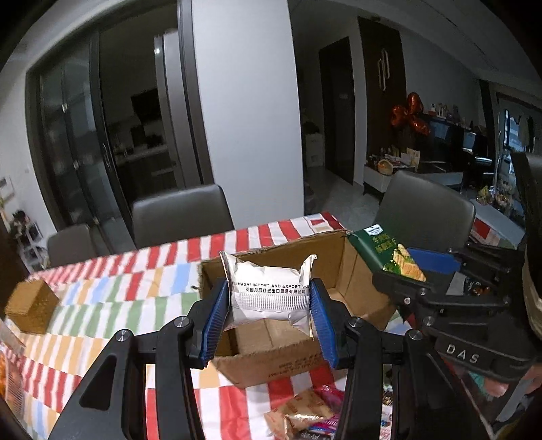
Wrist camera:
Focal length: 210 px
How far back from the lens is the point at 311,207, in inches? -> 80.0
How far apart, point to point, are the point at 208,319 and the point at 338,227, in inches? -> 22.1
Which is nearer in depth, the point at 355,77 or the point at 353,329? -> point at 353,329
